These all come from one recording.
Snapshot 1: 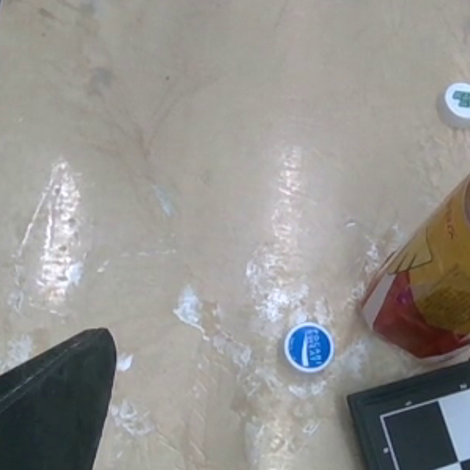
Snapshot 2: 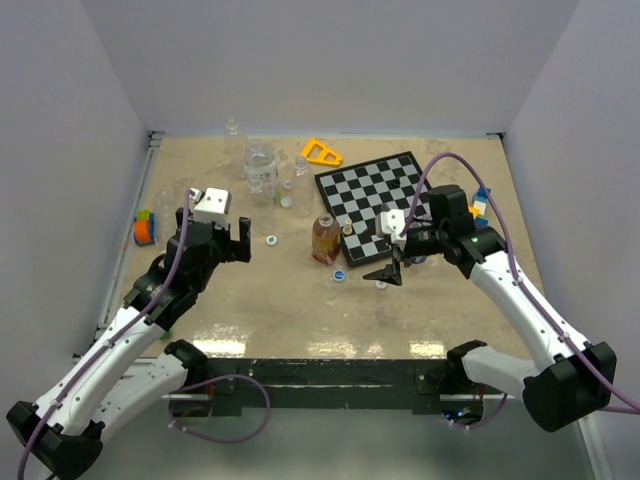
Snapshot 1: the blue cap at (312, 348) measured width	1.1in
